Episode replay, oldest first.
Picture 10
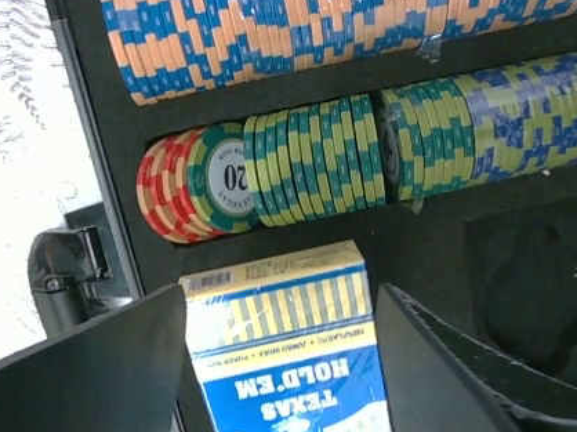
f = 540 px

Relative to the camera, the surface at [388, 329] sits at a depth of 0.13 meters.
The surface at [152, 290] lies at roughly 0.20 meters from the camera.
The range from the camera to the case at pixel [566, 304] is 0.21 meters.
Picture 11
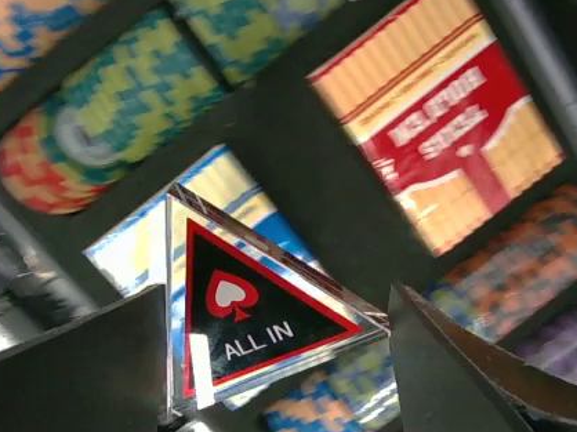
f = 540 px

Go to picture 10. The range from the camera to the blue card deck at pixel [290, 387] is 0.20 meters.
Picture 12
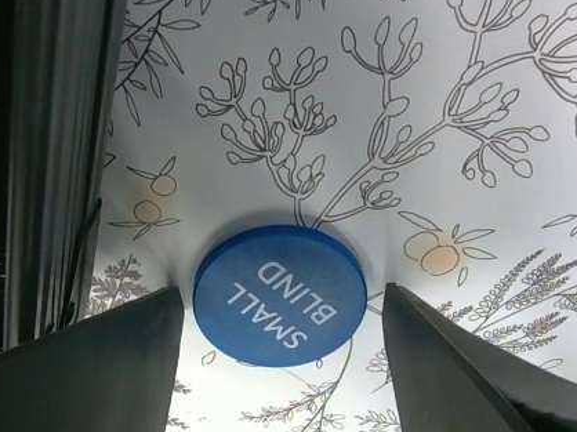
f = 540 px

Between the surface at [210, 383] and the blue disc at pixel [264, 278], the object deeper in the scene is the surface at [210, 383].
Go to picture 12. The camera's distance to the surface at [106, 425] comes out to 0.09 meters.
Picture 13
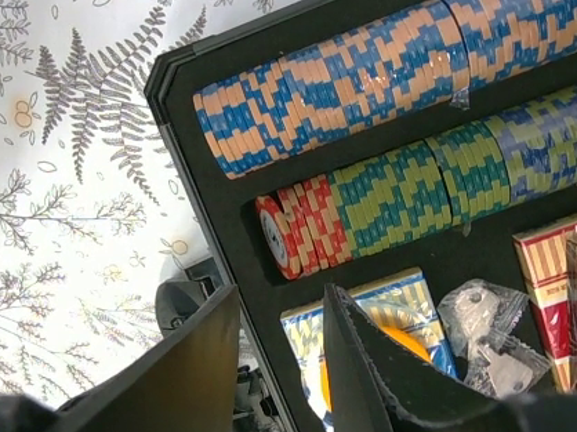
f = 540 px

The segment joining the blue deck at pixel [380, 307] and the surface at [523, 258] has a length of 0.06 meters.
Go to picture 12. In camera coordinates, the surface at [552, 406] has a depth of 0.07 meters.
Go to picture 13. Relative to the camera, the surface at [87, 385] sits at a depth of 0.32 meters.
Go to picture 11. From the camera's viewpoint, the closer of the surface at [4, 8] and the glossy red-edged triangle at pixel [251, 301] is the glossy red-edged triangle at pixel [251, 301].
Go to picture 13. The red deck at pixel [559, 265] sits 0.23 meters from the camera.
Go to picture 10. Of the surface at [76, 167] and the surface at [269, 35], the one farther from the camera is the surface at [76, 167].
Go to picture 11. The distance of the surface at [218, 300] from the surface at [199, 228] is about 0.02 meters.
